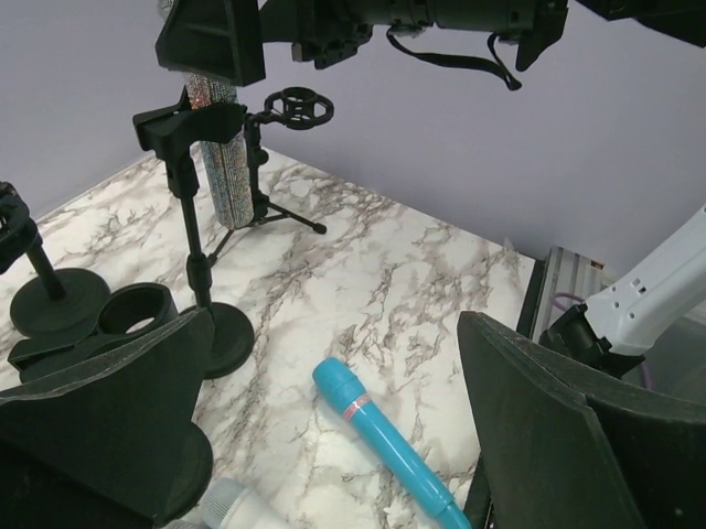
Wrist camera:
Q: Distance of the point at (378, 237) from the lens (mm)? Tell me briefly.
A: The depth of the point at (378, 237) is 735 mm.
Q: depth from camera for the point at (450, 432)
(in mm) Use a full sentence.
A: Judging by eye, the point at (450, 432) is 513 mm from the camera.
Q: Work out how far the point at (580, 105) is from the camera's viewpoint. (in mm) Use a full sentence.
A: Seen from the camera, the point at (580, 105) lies at a depth of 617 mm.
Q: What distance separates the point at (613, 94) from the camera (mm)? Use a full sentence.
A: The estimated depth of the point at (613, 94) from the camera is 590 mm.
Q: The point at (319, 62) — depth (mm)? Use a full sentence.
A: The distance between the lens and the point at (319, 62) is 243 mm.
Q: is the point at (470, 424) further away than 700 mm from cam
Answer yes or no.
A: no
Q: What is the distance between the camera and the point at (75, 369) (mm)? Use a full sentence.
A: Seen from the camera, the point at (75, 369) lies at a depth of 94 mm.
